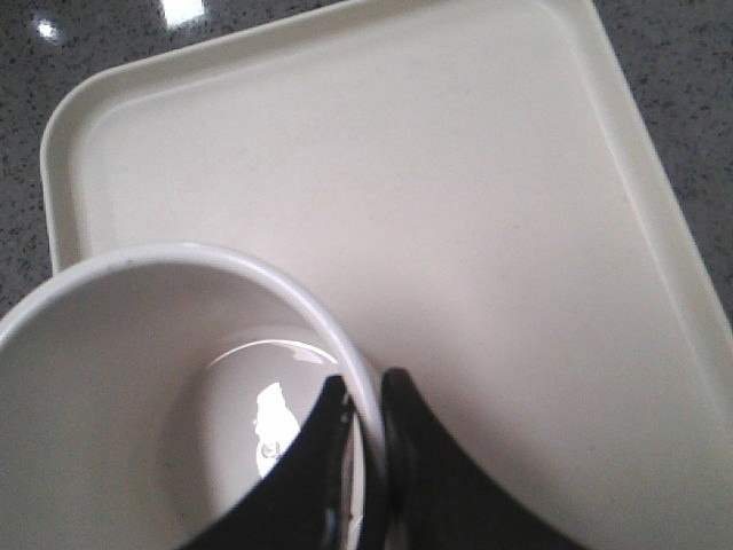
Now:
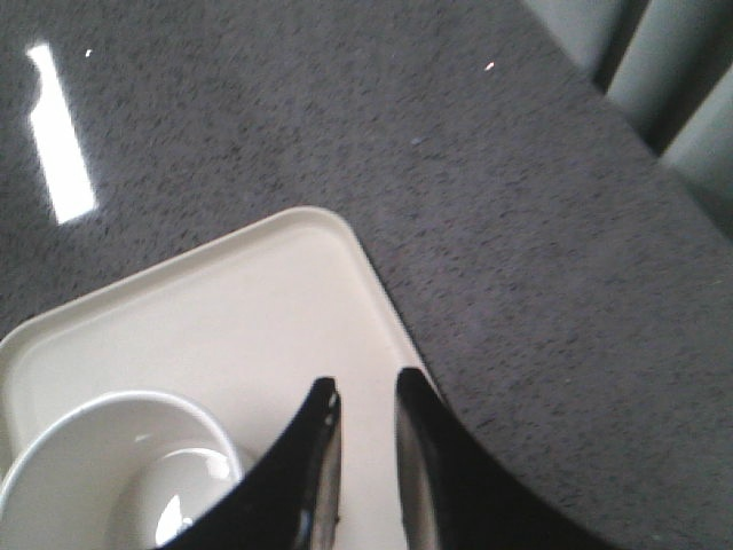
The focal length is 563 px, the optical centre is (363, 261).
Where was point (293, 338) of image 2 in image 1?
[470, 160]
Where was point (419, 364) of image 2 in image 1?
[676, 231]
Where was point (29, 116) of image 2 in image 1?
out of view
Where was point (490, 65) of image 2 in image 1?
out of view
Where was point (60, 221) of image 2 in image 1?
out of view
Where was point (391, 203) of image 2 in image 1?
out of view
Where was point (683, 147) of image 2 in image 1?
out of view
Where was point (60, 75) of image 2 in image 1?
out of view
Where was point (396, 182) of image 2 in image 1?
out of view
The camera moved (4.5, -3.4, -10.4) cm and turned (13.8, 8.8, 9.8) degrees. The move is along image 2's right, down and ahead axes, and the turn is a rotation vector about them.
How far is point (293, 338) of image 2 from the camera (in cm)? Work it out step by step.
Match in image 1: (470, 160)
Lens distortion: small
With the camera's turn undone = (470, 160) rotated by (-13.8, -8.8, -9.8) degrees = (375, 288)
Disparity in x = 375 - 293 = 82 px
Pixels from centre = 375 - 363 = 12 px
Depth = (focal length * move right - pixels from centre * move ahead) / disparity = (563 * 4.5 - 12 * (-10.4)) / 82 = (2533.5 - (-124.8)) / 82 = 2658.3 / 82 = 32.4 cm
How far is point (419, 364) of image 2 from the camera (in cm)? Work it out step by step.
Match in image 1: (676, 231)
Lens distortion: small
With the camera's turn undone = (676, 231) rotated by (-13.8, -8.8, -9.8) degrees = (575, 322)
Disparity in x = 575 - 419 = 156 px
Pixels from centre = 575 - 363 = 212 px
Depth = (focal length * move right - pixels from centre * move ahead) / disparity = (563 * 4.5 - 212 * (-10.4)) / 156 = (2533.5 - (-2204.8)) / 156 = 4738.3 / 156 = 30.4 cm
